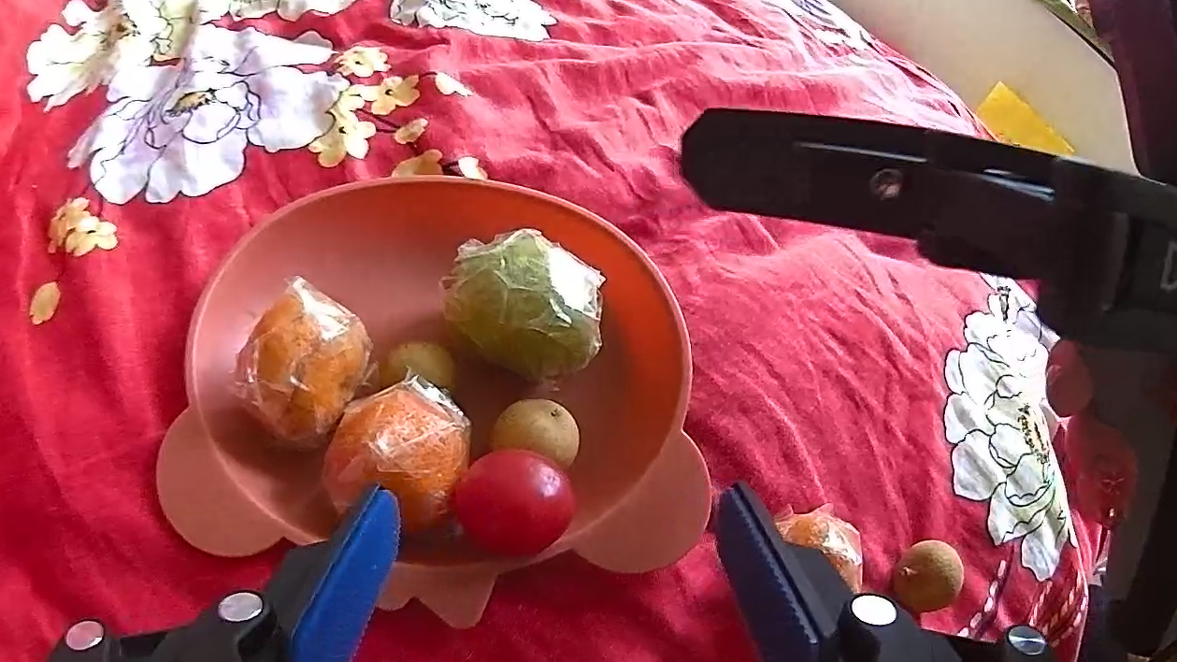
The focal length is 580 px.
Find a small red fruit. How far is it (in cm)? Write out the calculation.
Pixel: (515, 500)
Edge pixels: (474, 462), (553, 541)
Apparent size = √((553 - 474)² + (541 - 462)²) = 112 px
Actual size ≈ 2.8 cm
Depth = focal length × actual size / apparent size = 580 × 2.8 / 112 = 14.5 cm
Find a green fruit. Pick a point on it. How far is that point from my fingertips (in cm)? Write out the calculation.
Where the fingertips would meet: pixel (552, 504), depth ≈ 13.1 cm
Green fruit: pixel (520, 298), depth ≈ 16.1 cm
Ahead = object depth - fingertip depth = 16.1 - 13.1 = 3.0 cm
Right of the fingertips ≈ -0.9 cm
Down from the fingertips ≈ -5.0 cm
Total distance = √(ahead² + right² + down²) = √(3.0² + (-0.9)² + (-5.0)²) = 5.9 cm
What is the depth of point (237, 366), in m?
0.142
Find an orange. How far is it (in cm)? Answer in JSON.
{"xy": [406, 437], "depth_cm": 14.0}
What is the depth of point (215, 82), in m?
0.236
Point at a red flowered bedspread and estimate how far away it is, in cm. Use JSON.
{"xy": [204, 137], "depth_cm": 21.1}
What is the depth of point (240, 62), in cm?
25.0
